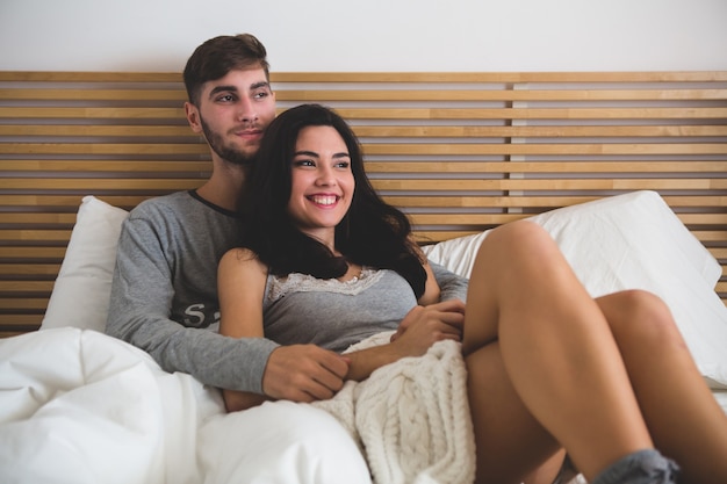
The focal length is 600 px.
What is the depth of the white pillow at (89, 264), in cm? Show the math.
Endpoints: (99, 199), (57, 328)
Actual size ≈ 36.1 cm
Size in the image = √((99 − 57)² + (328 − 199)²) = 136 px
Depth = focal length × actual size ÷ size in the image = 600 × 36.1 ÷ 136 = 159.3 cm
